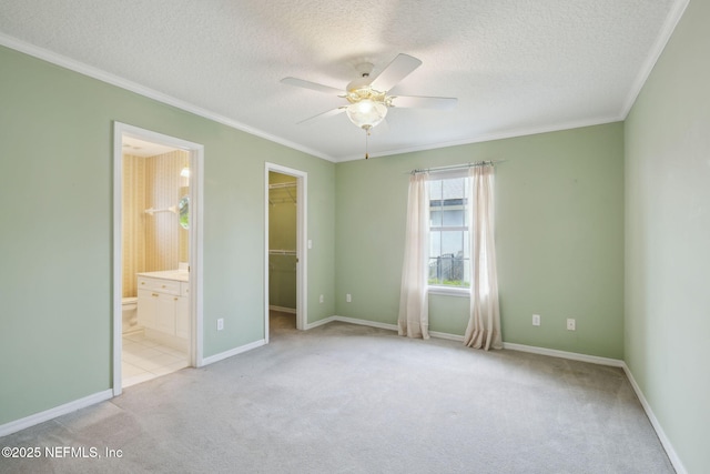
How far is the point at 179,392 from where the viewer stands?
2830 millimetres

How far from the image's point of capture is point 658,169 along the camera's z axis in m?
2.32

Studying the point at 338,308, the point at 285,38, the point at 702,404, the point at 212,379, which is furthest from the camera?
the point at 338,308

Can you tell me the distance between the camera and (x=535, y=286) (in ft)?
12.7

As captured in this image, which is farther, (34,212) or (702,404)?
(34,212)

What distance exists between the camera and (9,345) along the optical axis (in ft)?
7.27

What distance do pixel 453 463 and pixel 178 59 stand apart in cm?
312

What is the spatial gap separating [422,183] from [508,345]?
2204 millimetres

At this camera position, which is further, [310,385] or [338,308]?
[338,308]

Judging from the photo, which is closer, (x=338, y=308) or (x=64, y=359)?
(x=64, y=359)

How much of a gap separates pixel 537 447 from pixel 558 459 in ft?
0.41

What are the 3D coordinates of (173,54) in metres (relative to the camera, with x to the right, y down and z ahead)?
(-1.23, -1.23, 2.35)

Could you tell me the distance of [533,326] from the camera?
12.7 feet

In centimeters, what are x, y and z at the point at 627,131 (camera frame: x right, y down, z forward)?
(259, -100, 329)

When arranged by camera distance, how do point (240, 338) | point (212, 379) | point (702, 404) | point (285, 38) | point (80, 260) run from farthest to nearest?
point (240, 338) > point (212, 379) > point (80, 260) > point (285, 38) > point (702, 404)

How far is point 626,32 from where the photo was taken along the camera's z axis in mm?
2061

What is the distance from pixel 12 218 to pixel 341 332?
345 cm

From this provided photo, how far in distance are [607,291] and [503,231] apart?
1.16m

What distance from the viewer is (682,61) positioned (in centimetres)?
185

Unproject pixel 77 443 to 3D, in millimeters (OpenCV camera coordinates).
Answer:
(-1707, 1267, 2125)

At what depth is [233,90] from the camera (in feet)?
9.55

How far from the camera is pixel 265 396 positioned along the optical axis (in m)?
2.77

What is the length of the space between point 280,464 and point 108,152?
257 centimetres
